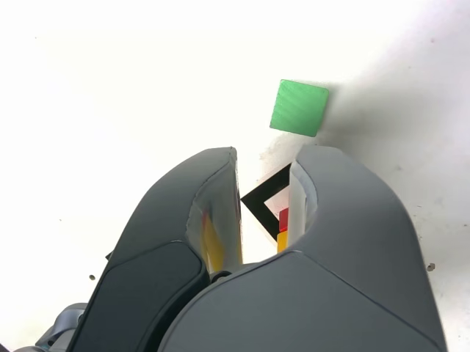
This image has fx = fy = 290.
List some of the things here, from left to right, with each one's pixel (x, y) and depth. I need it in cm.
- red block: [283, 214], 29.6 cm
- green cube: [299, 108], 23.8 cm

